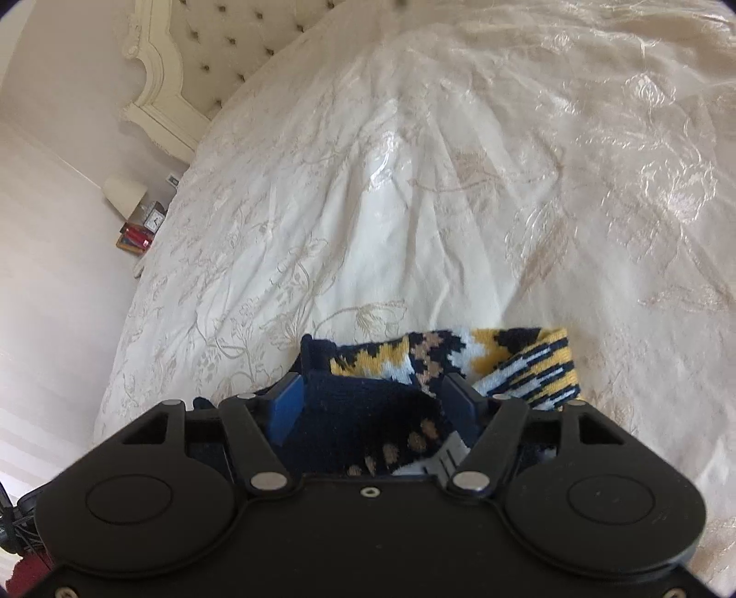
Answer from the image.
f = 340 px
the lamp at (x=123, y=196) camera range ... 135 cm
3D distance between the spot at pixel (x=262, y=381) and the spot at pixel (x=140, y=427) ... 22 cm
